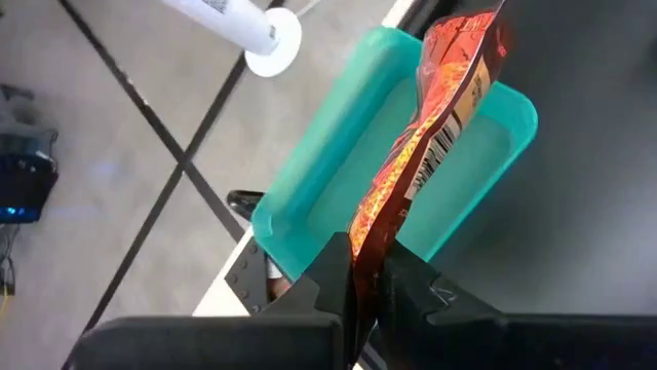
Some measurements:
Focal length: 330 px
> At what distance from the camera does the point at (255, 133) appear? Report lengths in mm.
1391
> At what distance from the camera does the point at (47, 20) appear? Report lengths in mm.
2384
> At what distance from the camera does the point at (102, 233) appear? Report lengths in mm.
1937
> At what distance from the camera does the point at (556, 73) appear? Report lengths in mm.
220
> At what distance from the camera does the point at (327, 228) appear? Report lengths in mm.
285
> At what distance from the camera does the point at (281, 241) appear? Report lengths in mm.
258
